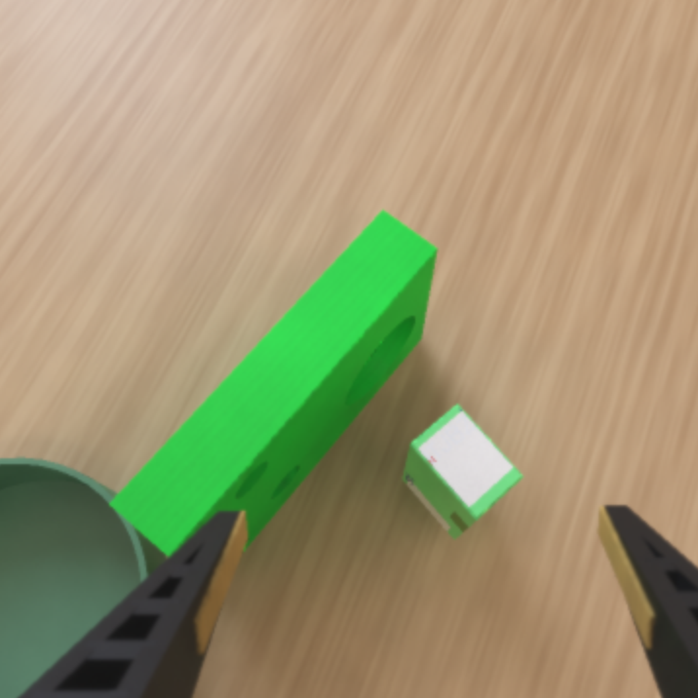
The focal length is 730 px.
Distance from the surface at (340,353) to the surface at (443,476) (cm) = 5.0
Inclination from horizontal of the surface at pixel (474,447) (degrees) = 0
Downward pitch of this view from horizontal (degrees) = 70
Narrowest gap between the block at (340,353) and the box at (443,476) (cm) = 3.0
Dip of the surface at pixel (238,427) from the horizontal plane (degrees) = 0
